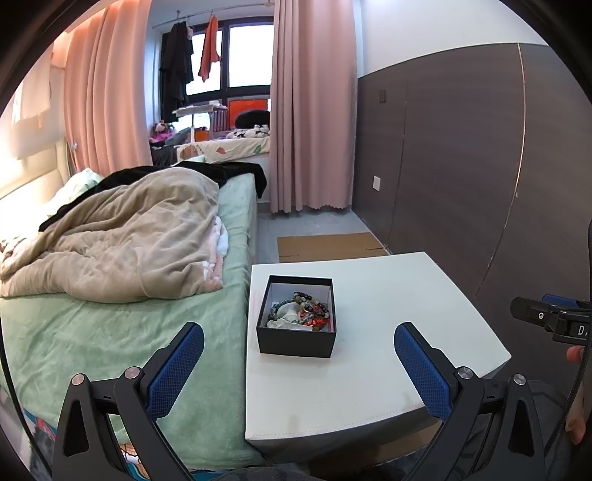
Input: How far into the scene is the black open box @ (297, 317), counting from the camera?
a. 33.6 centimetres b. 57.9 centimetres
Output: a
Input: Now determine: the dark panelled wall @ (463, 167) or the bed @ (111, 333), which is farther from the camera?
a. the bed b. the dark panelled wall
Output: b
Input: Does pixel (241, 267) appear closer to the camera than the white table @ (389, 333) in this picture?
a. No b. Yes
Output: a
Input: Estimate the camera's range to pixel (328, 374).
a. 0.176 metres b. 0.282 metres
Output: b
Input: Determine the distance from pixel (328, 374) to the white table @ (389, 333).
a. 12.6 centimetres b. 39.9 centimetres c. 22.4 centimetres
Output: a
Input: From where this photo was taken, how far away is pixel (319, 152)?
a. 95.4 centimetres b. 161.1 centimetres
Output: b
